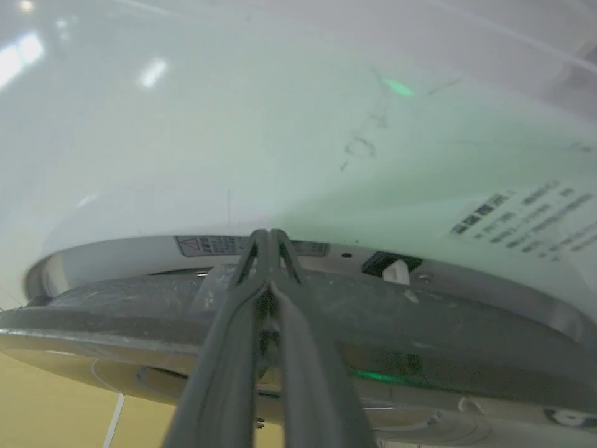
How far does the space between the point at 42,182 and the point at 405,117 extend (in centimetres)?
11.9

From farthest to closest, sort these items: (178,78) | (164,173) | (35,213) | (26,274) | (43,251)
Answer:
(26,274) > (43,251) > (35,213) > (164,173) > (178,78)

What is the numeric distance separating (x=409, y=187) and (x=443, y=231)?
0.083 ft

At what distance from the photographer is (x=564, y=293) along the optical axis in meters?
0.136

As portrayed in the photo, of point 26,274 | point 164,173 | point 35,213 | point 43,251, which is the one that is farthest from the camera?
point 26,274

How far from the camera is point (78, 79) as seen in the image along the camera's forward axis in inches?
2.59

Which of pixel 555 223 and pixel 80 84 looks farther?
pixel 555 223

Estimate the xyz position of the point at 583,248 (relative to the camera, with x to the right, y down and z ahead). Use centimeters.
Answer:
(9.6, 0.8, 11.1)

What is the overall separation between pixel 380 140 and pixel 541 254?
8.0 cm

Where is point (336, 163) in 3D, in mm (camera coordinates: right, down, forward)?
(10, -16, 85)

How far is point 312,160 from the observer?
0.274 feet

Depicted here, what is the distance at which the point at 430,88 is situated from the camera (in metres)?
0.069

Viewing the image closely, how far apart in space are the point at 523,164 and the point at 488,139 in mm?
14

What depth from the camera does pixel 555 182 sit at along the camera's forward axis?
87mm

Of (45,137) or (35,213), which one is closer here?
(45,137)

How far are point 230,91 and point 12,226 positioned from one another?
0.437ft

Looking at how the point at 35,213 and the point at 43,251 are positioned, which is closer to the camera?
the point at 35,213

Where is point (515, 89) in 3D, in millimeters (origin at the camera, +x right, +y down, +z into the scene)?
(49, -31, 73)

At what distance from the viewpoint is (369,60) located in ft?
0.209

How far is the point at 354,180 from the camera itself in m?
0.089

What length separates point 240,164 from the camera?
8.5cm

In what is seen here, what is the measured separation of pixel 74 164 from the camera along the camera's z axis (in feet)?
0.297

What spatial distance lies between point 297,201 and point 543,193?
6.9 centimetres
